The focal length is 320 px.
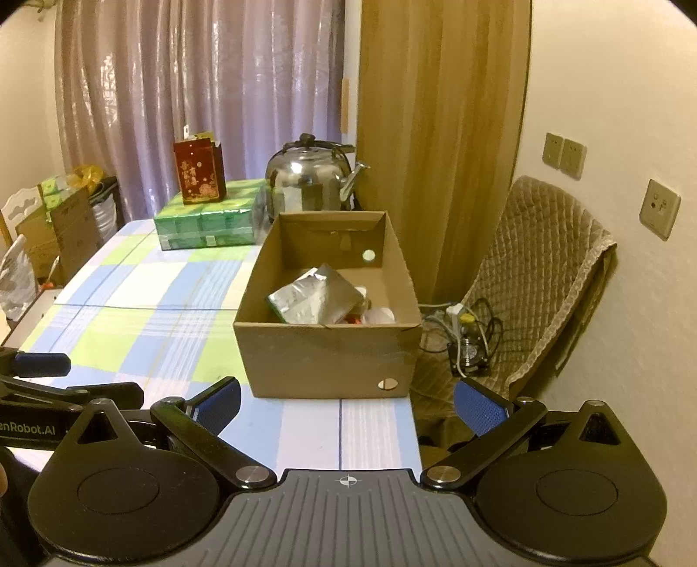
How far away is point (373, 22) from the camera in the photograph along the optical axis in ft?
1.999

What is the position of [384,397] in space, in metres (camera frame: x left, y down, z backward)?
(-0.051, 0.125, -0.422)

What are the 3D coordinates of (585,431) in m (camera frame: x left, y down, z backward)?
(-0.065, 0.035, -0.066)

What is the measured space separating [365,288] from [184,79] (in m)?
1.533

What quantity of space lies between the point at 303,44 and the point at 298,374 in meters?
1.590

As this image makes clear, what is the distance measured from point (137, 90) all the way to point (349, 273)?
5.442ft

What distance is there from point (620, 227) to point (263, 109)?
5.264 ft

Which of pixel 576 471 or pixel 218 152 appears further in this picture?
pixel 218 152

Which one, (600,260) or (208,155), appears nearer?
(600,260)

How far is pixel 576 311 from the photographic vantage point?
1.995ft

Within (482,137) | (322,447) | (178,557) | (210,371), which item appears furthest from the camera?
(482,137)

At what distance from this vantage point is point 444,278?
111.7 cm

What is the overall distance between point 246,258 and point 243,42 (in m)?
1.335

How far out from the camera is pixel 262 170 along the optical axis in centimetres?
164.3

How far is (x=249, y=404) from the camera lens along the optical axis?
410 millimetres

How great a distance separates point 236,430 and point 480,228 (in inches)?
37.35

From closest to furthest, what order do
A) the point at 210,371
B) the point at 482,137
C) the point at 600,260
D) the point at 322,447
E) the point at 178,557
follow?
the point at 178,557, the point at 322,447, the point at 210,371, the point at 600,260, the point at 482,137

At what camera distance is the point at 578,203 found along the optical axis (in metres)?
0.567

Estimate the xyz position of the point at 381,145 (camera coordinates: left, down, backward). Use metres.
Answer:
(-0.098, -0.435, -0.827)

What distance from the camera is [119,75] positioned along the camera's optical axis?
1.146 m

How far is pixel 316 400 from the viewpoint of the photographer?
16.58 inches

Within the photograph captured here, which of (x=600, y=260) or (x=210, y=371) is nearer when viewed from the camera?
(x=210, y=371)

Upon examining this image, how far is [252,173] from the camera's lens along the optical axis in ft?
5.453
